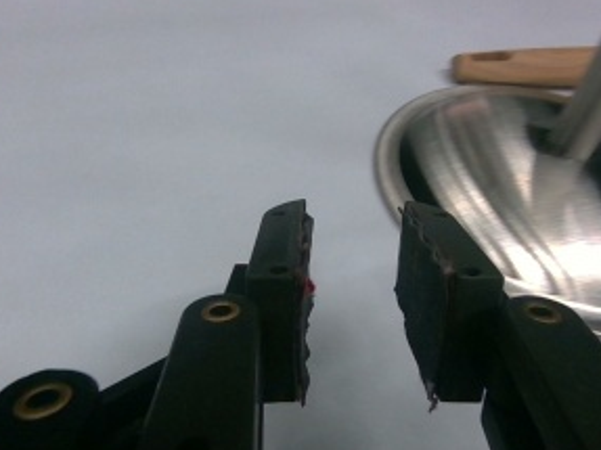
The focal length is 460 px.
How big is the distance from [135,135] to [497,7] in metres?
0.266

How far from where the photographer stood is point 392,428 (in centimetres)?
12.0

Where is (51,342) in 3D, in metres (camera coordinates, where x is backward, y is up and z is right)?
(-0.133, -0.034, -0.072)

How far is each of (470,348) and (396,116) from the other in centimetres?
15.6

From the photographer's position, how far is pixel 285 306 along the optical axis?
0.076 metres

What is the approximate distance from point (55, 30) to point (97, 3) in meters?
0.041

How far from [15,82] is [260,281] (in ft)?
0.694

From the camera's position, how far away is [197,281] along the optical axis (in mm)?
149

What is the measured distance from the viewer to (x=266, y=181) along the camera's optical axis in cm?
18.3

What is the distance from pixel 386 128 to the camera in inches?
8.12

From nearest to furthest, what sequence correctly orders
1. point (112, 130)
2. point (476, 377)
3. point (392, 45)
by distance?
point (476, 377) < point (112, 130) < point (392, 45)

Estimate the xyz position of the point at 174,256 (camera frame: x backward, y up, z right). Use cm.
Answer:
(-15.6, -1.1, -4.3)

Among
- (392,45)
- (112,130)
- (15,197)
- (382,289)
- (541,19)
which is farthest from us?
(541,19)

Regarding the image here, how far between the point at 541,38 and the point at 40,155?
293 mm

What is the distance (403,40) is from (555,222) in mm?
157

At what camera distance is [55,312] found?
139mm

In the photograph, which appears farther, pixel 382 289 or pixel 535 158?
pixel 535 158

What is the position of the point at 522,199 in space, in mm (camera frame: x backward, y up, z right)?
(-175, 10, 87)

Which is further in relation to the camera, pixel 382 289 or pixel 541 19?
pixel 541 19

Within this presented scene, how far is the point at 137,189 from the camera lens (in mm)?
177

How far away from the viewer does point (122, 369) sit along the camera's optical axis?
0.418 ft

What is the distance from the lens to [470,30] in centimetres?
28.8

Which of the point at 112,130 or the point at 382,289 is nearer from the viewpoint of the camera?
the point at 382,289
